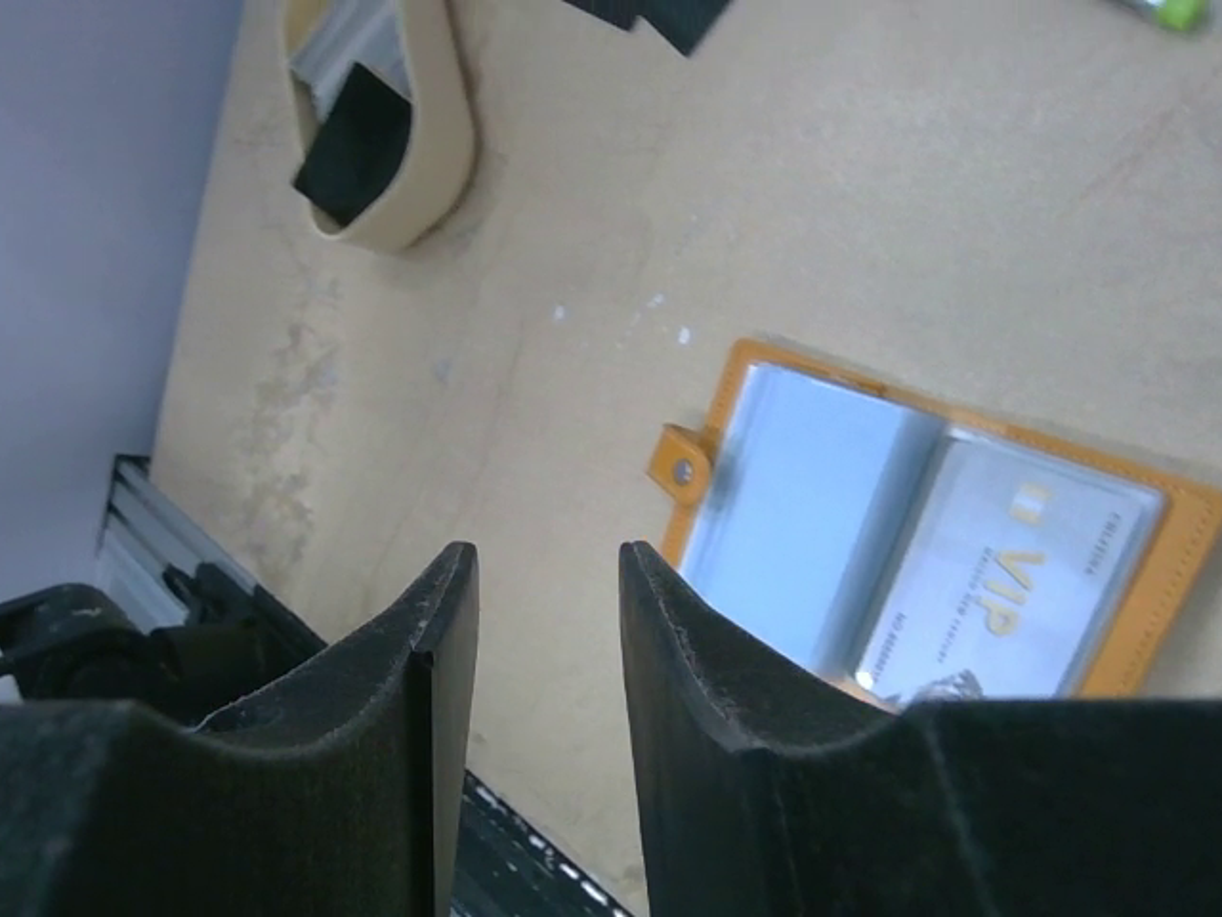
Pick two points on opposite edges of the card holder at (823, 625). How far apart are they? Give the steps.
Actual size ≈ 16.6 cm
Edge pixels: (650, 466), (1166, 633)
Size in pixels = √((1166 - 650)² + (633 - 466)²) = 542 px
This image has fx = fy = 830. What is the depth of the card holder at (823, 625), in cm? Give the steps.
Depth = focal length · actual size / size in pixels = 830 · 16.6 / 542 = 25.4 cm
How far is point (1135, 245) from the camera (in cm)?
23.3
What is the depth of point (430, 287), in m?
0.45
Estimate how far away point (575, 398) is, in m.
0.37
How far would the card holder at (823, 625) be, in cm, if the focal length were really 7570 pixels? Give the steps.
Depth = focal length · actual size / size in pixels = 7570 · 16.6 / 542 = 231.8 cm
